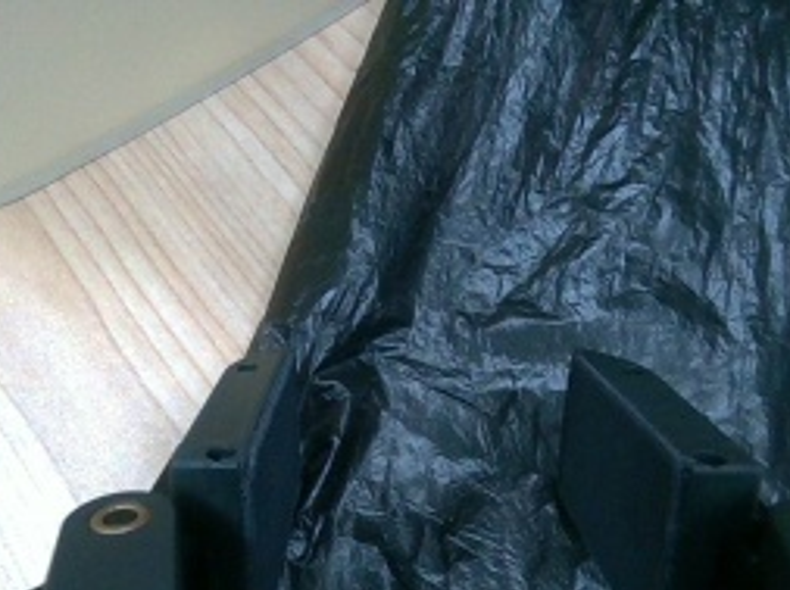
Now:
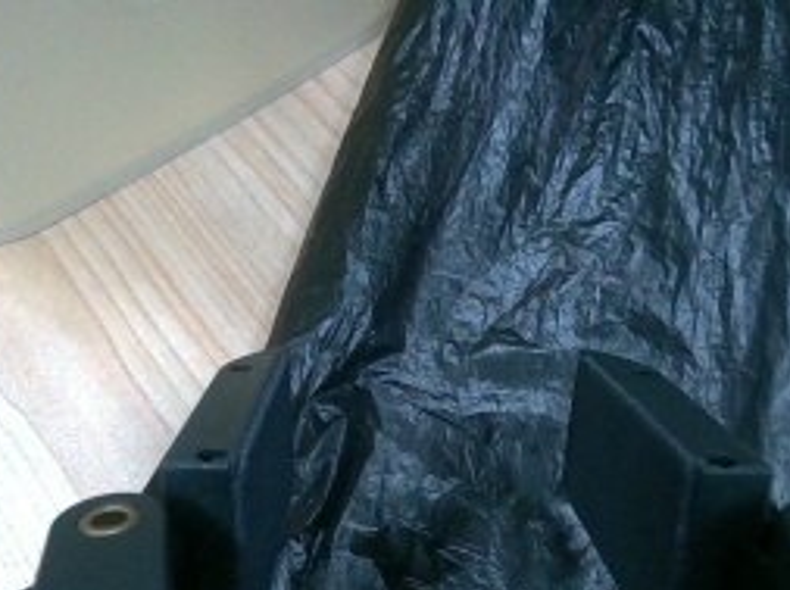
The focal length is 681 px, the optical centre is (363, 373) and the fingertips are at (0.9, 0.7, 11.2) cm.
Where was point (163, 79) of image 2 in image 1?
[154, 32]
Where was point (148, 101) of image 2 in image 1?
[137, 55]
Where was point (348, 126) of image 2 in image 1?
[352, 84]
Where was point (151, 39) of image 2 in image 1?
out of view
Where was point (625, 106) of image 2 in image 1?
[651, 61]
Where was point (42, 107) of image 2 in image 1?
[22, 60]
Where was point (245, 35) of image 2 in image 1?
out of view
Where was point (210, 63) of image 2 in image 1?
[204, 15]
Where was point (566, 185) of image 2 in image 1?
[587, 147]
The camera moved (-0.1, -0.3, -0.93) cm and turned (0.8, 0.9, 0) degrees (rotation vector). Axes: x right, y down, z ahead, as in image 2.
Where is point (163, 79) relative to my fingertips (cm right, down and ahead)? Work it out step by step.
Same point in image 1: (154, 32)
Lens distortion: small
Corrected for the turn = (154, 32) rotated by (-0.8, -0.9, 0) degrees = (144, 42)
Shift in y = 42 - 79 = -37 px
Pixels from centre = 42 - 373 = -331 px
Depth = (focal length * move down - pixels from centre * move ahead) / shift = (681 * (-0.3) - (-331) * (-0.93)) / (-37) = (-204.3 - 307.83) / (-37) = -512.13 / (-37) = 13.8 cm
Right of the camera = (x - centre x) * depth / focal length = (163 - 363) * 13.8 / 681 = -4.1 cm
Down from the camera = (y - centre y) * depth / focal length = (79 - 373) * 13.8 / 681 = -6.0 cm
Offset = (right, down, depth) - fingertips = (-4.1, -6.0, 13.8) - (0.9, 0.7, 11.2) = (-5.0, -6.7, 2.6) cm
Is that point where the fingertips would close? no
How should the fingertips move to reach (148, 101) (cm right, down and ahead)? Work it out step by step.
Same point in image 1: (137, 55)
Lens distortion: small
Corrected for the turn = (137, 55) rotated by (-0.8, -0.9, 0) degrees = (127, 65)
Shift in y = 65 - 101 = -36 px
Pixels from centre = 65 - 373 = -308 px
Depth = (focal length * move down - pixels from centre * move ahead) / shift = (681 * (-0.3) - (-308) * (-0.93)) / (-36) = (-204.3 - 286.44) / (-36) = -490.74 / (-36) = 13.6 cm
Right of the camera = (x - centre x) * depth / focal length = (148 - 363) * 13.6 / 681 = -4.3 cm
Down from the camera = (y - centre y) * depth / focal length = (101 - 373) * 13.6 / 681 = -5.4 cm
Offset = (right, down, depth) - fingertips = (-4.3, -5.4, 13.6) - (0.9, 0.7, 11.2) = (-5.2, -6.1, 2.4) cm
Is that point where the fingertips would close? no
